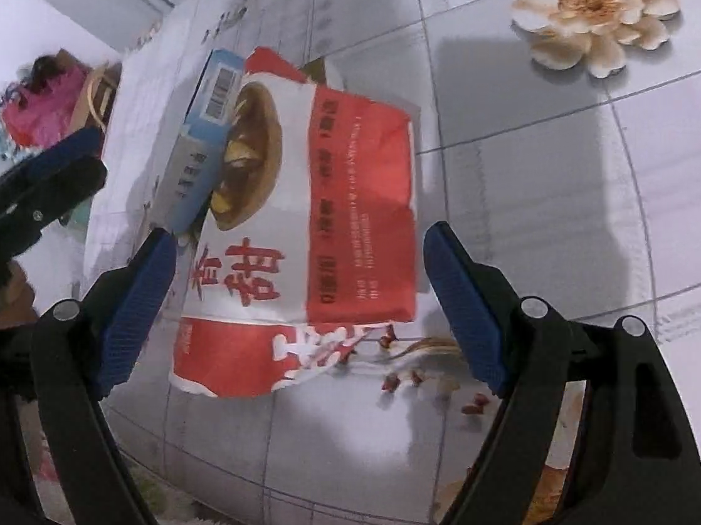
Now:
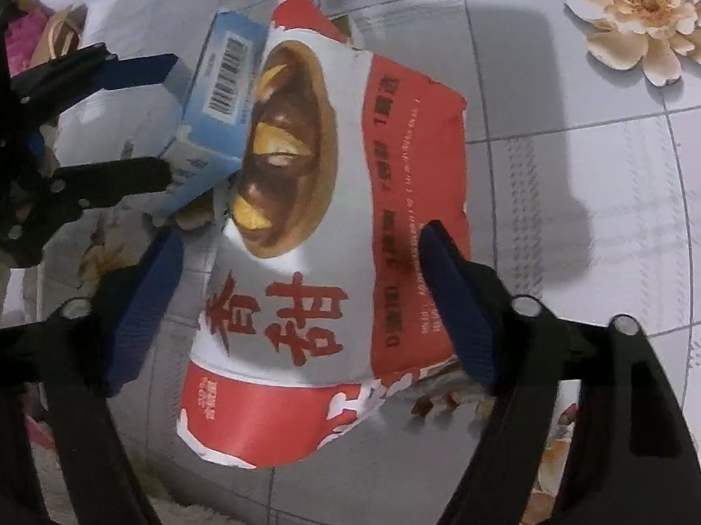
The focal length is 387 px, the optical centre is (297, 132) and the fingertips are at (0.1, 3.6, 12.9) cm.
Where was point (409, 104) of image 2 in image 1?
[351, 121]
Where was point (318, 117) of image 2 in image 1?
[266, 132]
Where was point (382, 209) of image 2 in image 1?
[320, 198]
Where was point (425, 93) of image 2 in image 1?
[366, 111]
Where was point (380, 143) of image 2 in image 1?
[324, 151]
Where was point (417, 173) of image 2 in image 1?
[359, 174]
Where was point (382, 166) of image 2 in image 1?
[324, 168]
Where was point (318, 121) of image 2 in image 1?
[266, 135]
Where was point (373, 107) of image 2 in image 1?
[318, 125]
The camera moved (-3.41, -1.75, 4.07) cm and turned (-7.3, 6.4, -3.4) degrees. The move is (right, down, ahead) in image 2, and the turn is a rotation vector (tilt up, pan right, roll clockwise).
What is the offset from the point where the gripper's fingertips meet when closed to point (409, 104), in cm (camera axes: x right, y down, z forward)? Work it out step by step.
Match in image 1: (351, 121)
Lens distortion: small
Corrected for the turn = (351, 121) rotated by (7.3, -6.4, 3.4) degrees = (310, 73)
Disparity in x = 310 - 409 = -99 px
Pixels from centre = 310 - 297 = 13 px
Depth = (focal length * move right - pixels from centre * move ahead) / disparity = (387 * (-3.41) - 13 * 4.07) / (-99) = (-1319.67 - 52.91) / (-99) = -1372.58 / (-99) = 13.9 cm
Right of the camera = (x - centre x) * depth / focal length = (409 - 297) * 13.9 / 387 = 4.0 cm
Down from the camera = (y - centre y) * depth / focal length = (104 - 132) * 13.9 / 387 = -1.0 cm
Offset = (right, down, depth) - fingertips = (4.0, -1.0, 13.9) - (0.1, 3.6, 12.9) = (3.9, -4.6, 1.0) cm
Between the fingers? no
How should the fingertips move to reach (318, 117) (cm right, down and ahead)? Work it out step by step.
Match in image 1: (266, 132)
Lens distortion: small
Corrected for the turn = (266, 132) rotated by (7.3, -6.4, 3.4) degrees = (223, 79)
Disparity in x = 223 - 318 = -95 px
Pixels from centre = 223 - 297 = -74 px
Depth = (focal length * move right - pixels from centre * move ahead) / disparity = (387 * (-3.41) - (-74) * 4.07) / (-95) = (-1319.67 - (-301.18)) / (-95) = -1018.49 / (-95) = 10.7 cm
Right of the camera = (x - centre x) * depth / focal length = (318 - 297) * 10.7 / 387 = 0.6 cm
Down from the camera = (y - centre y) * depth / focal length = (117 - 132) * 10.7 / 387 = -0.4 cm
Offset = (right, down, depth) - fingertips = (0.6, -0.4, 10.7) - (0.1, 3.6, 12.9) = (0.5, -4.0, -2.2) cm
Between the fingers? no
